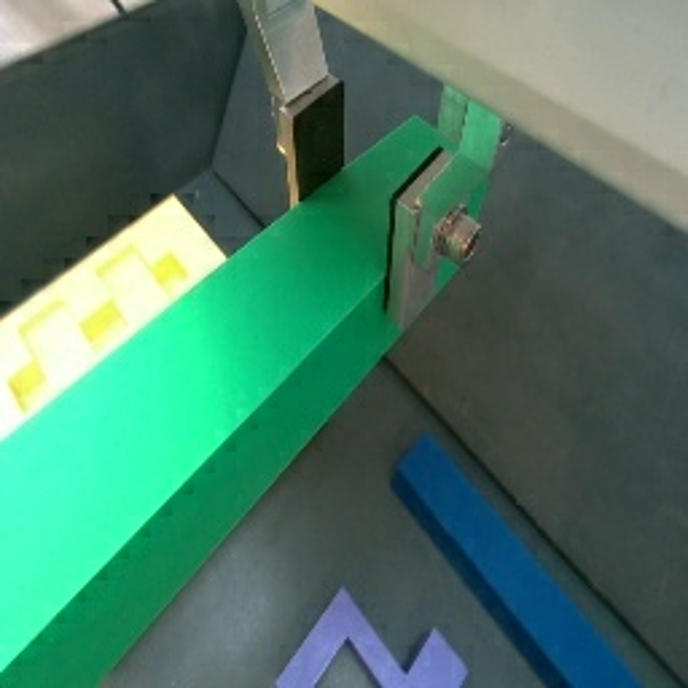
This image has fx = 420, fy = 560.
> Guess how far the surface at column 111, row 468 is from the lens. [millimetres]
105 mm
> Report the point-to-point distance between the surface at column 393, row 245 and the surface at column 111, row 468. [millimetres]
93 mm
> How far off is the surface at column 546, row 382 from whoever took this picture (millimetres)?
353 mm
> I need to know which is nearer the camera, the surface at column 76, row 114 or the surface at column 232, row 460.
the surface at column 232, row 460
> The surface at column 393, row 245 or the surface at column 98, row 68, which one's closer?
the surface at column 393, row 245
